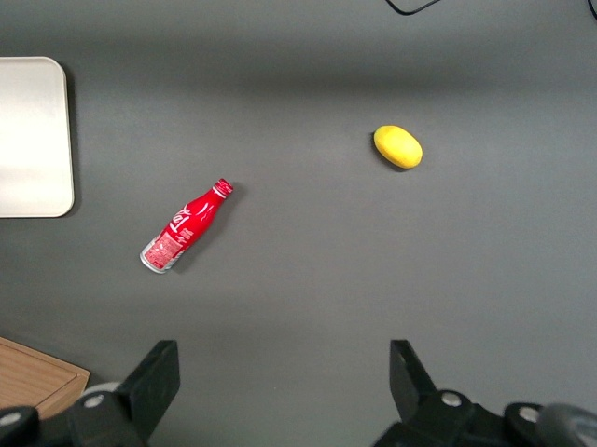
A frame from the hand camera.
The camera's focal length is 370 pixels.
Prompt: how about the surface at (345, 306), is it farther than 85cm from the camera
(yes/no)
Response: no

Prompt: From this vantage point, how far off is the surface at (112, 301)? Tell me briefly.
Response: The surface at (112, 301) appears at a camera distance of 61.0cm.

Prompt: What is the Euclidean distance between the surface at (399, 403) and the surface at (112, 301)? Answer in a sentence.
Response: The estimated distance from the surface at (112, 301) to the surface at (399, 403) is 59.8cm.

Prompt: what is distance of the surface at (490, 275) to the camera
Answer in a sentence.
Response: The range from the camera to the surface at (490, 275) is 61.0cm.

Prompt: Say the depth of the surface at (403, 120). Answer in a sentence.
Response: By my estimate, the surface at (403, 120) is 58.3cm from the camera.

